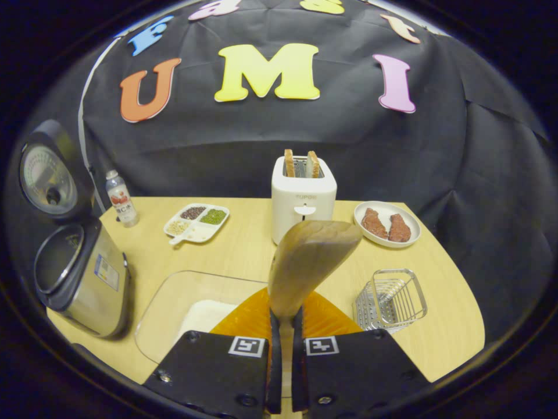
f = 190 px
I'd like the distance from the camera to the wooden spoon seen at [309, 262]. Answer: 0.077 metres or so.
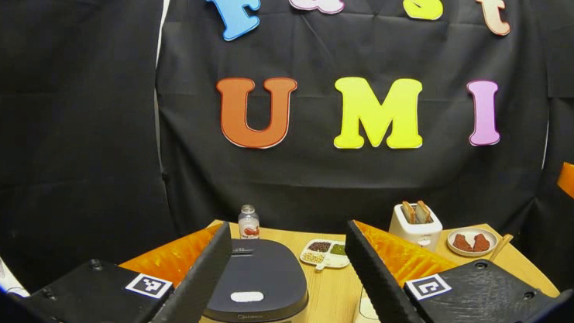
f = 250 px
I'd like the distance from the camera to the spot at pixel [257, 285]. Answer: 0.361 metres or so.
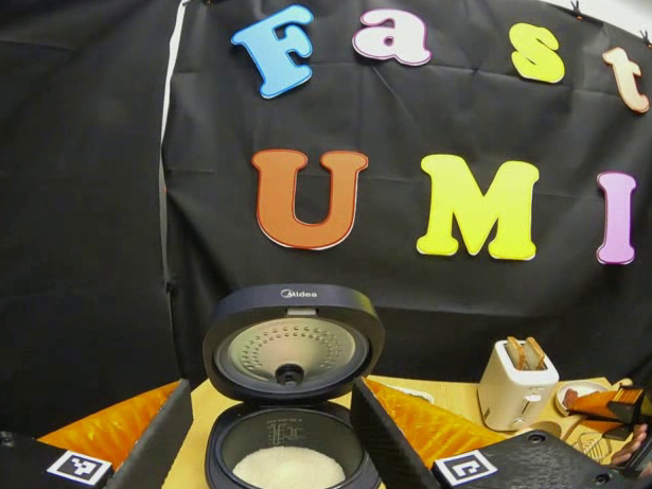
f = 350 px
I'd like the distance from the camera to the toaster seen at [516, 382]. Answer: 0.505 metres or so.
